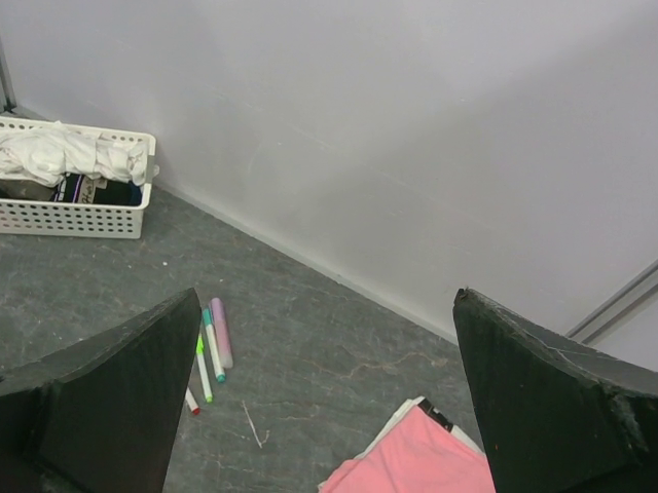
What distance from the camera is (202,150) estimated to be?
81.9cm

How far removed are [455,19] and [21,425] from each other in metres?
0.597

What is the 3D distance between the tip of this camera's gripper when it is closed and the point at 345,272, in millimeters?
700

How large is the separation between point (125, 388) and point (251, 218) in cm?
78.4

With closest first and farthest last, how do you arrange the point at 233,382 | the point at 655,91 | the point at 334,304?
the point at 655,91 → the point at 233,382 → the point at 334,304

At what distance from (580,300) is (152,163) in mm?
758

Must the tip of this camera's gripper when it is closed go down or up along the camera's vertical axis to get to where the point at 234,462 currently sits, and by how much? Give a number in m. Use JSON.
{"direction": "down", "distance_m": 0.263}

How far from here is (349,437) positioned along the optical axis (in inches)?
25.14

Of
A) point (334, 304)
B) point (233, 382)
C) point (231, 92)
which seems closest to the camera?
point (233, 382)

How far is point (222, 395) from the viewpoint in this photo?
0.628 metres

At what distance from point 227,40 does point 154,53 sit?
5.94 inches

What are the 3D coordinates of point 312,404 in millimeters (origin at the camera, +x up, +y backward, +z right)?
(-234, -657, -25)

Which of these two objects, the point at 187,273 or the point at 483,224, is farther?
the point at 187,273

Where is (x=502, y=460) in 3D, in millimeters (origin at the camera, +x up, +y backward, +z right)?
(-53, -108, 43)

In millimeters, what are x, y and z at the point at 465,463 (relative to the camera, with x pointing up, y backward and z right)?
(-303, -614, 190)

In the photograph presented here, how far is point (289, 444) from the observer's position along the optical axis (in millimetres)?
608

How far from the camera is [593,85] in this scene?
0.520 meters

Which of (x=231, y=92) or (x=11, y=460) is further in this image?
(x=231, y=92)

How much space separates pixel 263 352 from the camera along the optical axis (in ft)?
2.271

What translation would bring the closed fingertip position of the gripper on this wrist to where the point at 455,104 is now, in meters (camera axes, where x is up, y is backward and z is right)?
(0.209, -0.446, 0.172)

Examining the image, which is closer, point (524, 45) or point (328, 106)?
point (524, 45)

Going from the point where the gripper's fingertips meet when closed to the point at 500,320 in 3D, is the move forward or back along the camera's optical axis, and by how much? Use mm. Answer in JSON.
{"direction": "back", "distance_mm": 39}

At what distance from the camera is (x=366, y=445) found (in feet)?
2.095

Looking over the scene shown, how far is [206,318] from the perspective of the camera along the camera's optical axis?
69.5 centimetres

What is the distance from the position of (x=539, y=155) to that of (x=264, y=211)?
1.575ft

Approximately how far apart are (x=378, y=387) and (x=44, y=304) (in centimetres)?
51.7

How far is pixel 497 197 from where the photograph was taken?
64.8 cm
